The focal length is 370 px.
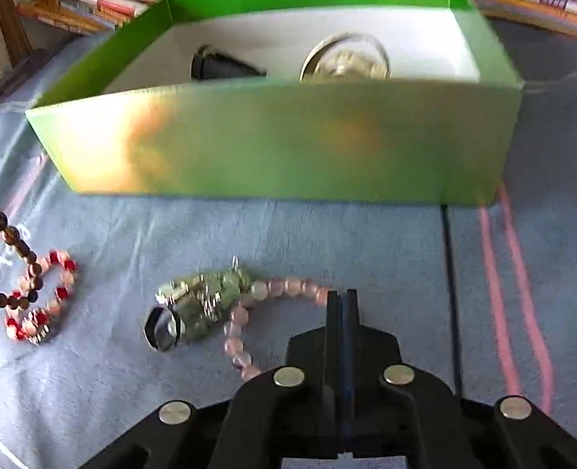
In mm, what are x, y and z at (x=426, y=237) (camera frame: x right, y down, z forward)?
(67, 2, 174)

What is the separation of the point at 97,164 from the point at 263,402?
196 mm

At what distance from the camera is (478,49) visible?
0.601ft

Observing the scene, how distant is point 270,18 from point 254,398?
13.08 inches

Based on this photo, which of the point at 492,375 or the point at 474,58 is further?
the point at 474,58

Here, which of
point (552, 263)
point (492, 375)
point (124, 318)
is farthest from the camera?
point (124, 318)

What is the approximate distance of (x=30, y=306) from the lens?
0.192 m

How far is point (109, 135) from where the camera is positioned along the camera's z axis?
7.44 inches

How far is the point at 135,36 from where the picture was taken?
0.281 meters

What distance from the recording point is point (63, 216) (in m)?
0.236

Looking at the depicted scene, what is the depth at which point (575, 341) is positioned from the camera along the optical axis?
12.2 cm

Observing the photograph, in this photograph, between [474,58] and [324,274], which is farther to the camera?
[474,58]

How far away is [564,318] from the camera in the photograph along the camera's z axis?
13.1cm

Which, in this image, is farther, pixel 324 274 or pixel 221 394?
pixel 324 274

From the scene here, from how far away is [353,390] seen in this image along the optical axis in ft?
0.257

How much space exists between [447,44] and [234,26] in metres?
0.204

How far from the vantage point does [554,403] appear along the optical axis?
110mm

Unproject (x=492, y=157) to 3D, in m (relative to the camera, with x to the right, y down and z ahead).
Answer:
(0.092, -0.034, 0.150)

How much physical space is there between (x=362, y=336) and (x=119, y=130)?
164mm

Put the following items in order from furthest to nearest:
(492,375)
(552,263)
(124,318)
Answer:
(124,318)
(552,263)
(492,375)

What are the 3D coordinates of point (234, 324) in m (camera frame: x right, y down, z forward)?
(-0.025, 0.040, 0.164)

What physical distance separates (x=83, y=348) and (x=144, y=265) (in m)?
0.059

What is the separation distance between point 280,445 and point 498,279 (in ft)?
0.427
